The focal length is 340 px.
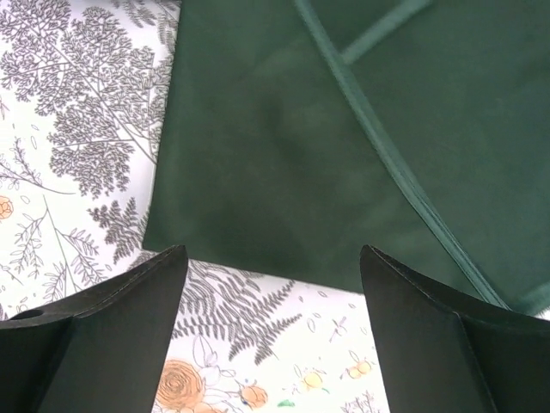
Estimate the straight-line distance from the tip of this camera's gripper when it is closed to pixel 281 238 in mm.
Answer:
69

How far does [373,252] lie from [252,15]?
0.522 ft

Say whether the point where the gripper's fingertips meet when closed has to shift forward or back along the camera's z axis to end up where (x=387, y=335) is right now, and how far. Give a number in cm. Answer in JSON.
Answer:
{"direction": "back", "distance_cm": 3.6}

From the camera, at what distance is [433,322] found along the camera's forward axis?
0.080m

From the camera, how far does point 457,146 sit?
0.681ft

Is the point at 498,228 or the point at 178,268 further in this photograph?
the point at 498,228

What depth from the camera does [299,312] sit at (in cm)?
22.9

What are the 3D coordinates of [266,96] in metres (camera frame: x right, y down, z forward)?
(-0.005, -0.069, 0.205)

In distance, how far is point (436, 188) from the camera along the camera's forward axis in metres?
0.212

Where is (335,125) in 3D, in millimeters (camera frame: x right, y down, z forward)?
(37, -52, 208)

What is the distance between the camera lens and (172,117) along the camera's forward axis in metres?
0.213

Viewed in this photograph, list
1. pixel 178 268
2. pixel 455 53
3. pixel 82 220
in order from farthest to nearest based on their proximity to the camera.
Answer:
pixel 82 220 → pixel 455 53 → pixel 178 268

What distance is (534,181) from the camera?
209mm

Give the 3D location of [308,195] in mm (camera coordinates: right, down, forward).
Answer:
(21, -9, 215)

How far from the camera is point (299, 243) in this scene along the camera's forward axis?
0.719 ft

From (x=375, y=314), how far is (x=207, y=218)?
12.4cm

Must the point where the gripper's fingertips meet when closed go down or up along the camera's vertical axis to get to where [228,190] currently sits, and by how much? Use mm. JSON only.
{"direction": "up", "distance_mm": 31}

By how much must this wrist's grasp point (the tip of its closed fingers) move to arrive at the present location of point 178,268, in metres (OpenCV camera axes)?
(-0.038, 0.004, -0.011)

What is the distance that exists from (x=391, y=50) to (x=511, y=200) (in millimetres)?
121

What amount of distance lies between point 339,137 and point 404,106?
4.3cm

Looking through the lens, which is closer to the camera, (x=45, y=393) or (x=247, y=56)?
(x=45, y=393)

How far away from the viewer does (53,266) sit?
0.232 metres

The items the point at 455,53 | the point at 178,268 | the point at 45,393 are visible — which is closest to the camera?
the point at 45,393

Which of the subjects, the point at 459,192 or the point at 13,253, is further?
the point at 13,253

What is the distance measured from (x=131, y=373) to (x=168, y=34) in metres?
0.192

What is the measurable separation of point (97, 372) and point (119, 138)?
0.174m

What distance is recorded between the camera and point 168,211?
219mm
